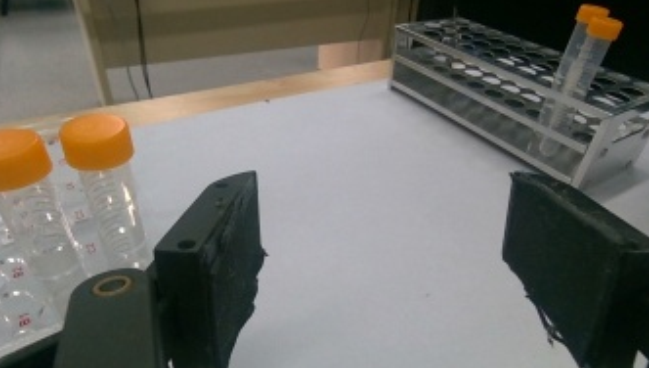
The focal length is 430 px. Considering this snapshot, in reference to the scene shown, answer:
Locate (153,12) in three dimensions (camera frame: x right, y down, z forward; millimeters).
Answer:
(-553, -554, 1406)

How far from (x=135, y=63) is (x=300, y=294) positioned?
4.725 feet

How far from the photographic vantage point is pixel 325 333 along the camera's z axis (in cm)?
22.3

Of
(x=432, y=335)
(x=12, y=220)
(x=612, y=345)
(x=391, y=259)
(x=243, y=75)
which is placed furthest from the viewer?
(x=243, y=75)

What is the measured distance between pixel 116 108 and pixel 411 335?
394 millimetres

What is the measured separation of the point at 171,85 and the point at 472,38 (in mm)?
1990

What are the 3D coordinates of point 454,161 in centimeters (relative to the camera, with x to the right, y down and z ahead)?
(11.6, -2.0, 37.6)

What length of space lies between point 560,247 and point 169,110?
0.450 metres

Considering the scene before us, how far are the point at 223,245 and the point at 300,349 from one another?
0.155 metres

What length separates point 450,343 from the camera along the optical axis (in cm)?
22.1

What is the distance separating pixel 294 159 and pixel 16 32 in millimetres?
3180

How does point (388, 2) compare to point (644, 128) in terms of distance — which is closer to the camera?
point (644, 128)

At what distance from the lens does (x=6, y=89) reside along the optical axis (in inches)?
80.91

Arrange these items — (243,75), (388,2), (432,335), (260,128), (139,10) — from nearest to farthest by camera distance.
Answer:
(432,335) → (260,128) → (139,10) → (388,2) → (243,75)

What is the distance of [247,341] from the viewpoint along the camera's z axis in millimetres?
217

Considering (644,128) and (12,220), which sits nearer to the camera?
(12,220)

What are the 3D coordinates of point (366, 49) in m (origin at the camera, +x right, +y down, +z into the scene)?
(0.185, -0.584, 1.866)

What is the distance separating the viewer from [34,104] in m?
1.928

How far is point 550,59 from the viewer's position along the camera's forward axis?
396 millimetres

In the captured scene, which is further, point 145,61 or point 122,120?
point 145,61

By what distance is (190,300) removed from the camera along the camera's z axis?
7.2 cm

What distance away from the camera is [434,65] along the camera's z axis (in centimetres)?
44.6

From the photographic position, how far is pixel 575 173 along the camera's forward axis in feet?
1.088
